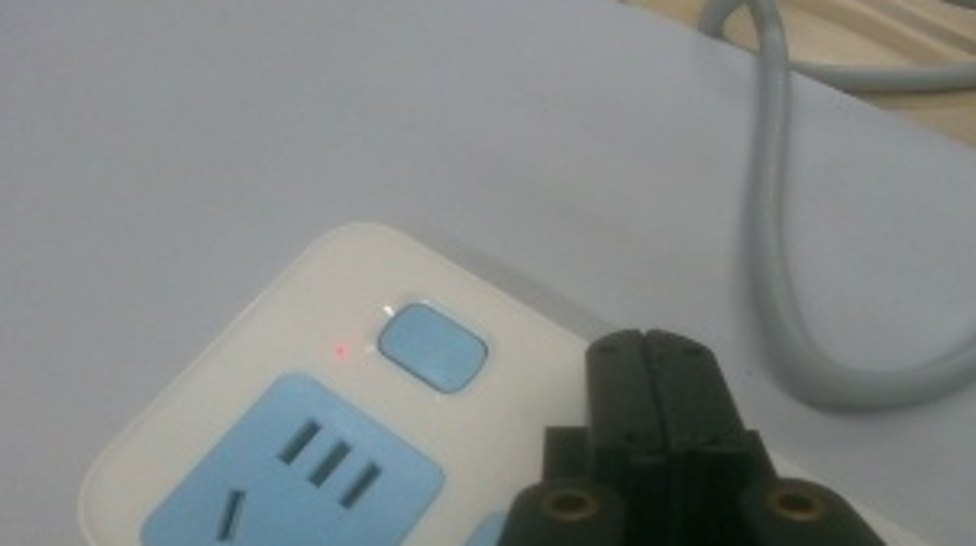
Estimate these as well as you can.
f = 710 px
Operator: Interpolating halfway from the power strip toward the blue switch, is the new point to the left or right of where you started? Return JSON.
Robot: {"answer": "right"}
Operator: In a Cartesian frame with y pointing up over the image, would subtracting the y of the blue switch from the y of the power strip give a positive or negative number? Return JSON.
Robot: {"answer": "negative"}
Operator: Moving from the power strip to the blue switch, does the horizontal pixel coordinate increase? Return JSON.
Robot: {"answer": "yes"}
Operator: Suppose the picture is drawn on a screen starting at its bottom row. Which shows up first, the power strip or the blue switch? Return JSON.
Robot: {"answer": "the power strip"}
